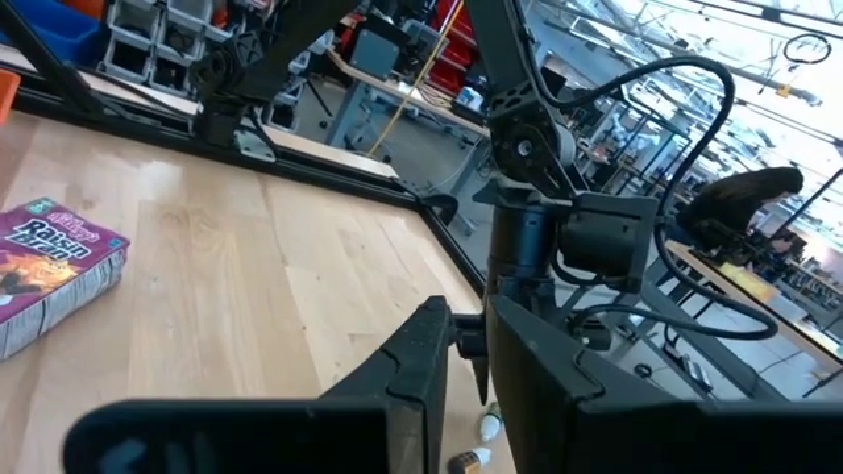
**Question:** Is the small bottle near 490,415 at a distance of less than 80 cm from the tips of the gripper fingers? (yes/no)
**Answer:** Yes.

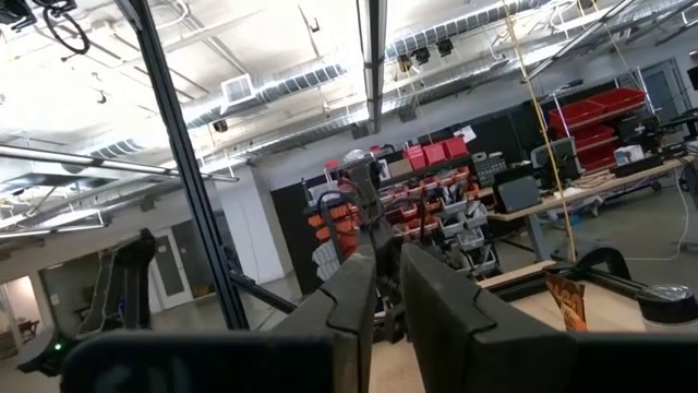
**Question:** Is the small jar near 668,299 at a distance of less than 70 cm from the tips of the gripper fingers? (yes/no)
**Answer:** Yes.

